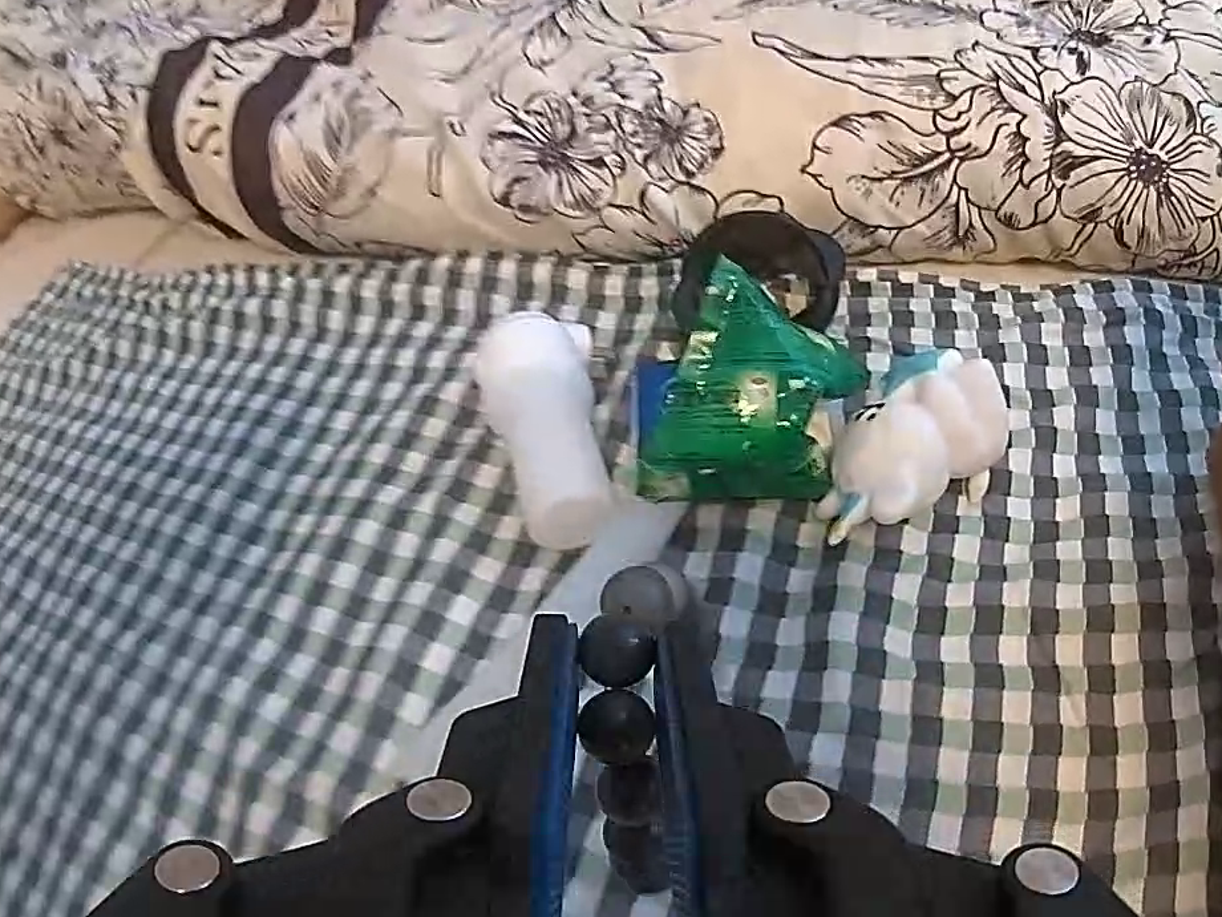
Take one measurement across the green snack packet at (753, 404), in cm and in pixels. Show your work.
Real size ≈ 5.5 cm
Edge pixels: (675, 373), (830, 436)
Size in the image = sqrt((830 - 675)^2 + (436 - 373)^2) = 167 px
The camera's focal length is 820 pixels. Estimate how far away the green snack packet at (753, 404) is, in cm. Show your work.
Depth = focal length * real size / size in the image = 820 * 5.5 / 167 = 27.0 cm
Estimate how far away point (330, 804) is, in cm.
23.4
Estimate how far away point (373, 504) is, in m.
0.33
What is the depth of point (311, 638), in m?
0.28
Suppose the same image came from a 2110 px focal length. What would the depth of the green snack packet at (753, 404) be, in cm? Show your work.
Depth = focal length * real size / size in the image = 2110 * 5.5 / 167 = 69.5 cm
